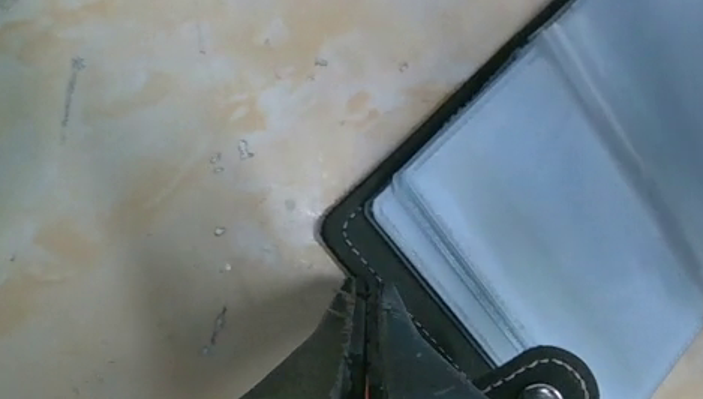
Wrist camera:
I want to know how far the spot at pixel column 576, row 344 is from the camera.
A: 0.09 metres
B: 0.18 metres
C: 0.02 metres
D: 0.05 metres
B
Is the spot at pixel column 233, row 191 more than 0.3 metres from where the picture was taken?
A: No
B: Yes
A
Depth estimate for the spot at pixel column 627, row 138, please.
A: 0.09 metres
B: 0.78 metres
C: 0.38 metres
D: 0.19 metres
D
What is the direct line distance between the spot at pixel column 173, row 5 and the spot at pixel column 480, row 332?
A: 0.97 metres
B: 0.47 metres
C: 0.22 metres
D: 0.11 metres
D
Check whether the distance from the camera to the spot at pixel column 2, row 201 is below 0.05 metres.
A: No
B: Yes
A
